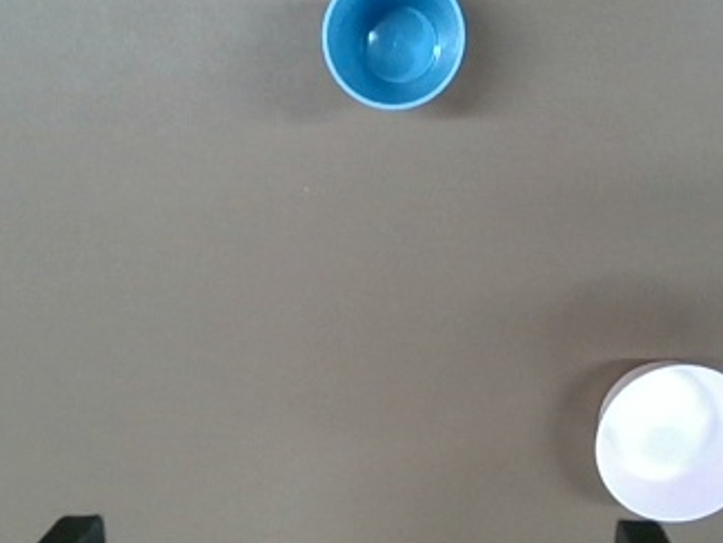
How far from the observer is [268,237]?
0.633 meters

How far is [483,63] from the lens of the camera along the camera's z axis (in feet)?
1.958

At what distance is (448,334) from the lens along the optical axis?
64.2cm

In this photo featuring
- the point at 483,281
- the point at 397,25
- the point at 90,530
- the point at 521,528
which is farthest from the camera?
the point at 521,528

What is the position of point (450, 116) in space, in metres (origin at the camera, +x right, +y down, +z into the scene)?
(0.064, -0.110, 0.607)

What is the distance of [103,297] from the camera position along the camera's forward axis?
0.651 metres

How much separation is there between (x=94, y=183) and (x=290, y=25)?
182 mm

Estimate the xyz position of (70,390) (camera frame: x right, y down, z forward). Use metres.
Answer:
(-0.220, 0.090, 0.669)

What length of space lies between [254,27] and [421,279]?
21.4 cm

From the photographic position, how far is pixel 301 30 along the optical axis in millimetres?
600

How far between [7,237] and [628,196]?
453mm

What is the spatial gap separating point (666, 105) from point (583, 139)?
62 millimetres

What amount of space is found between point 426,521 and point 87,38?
0.437 metres

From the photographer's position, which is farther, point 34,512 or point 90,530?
point 34,512

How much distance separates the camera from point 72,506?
0.690 m

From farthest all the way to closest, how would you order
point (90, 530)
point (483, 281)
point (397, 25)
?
point (483, 281) > point (397, 25) > point (90, 530)

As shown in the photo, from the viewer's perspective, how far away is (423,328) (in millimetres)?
641

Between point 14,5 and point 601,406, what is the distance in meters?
0.512

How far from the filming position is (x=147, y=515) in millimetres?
688

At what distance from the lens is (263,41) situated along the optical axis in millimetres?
603

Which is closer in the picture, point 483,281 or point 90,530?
point 90,530

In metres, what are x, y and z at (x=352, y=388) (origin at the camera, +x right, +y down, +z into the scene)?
(-0.006, 0.088, 0.655)

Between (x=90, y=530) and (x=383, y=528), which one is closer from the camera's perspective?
(x=90, y=530)
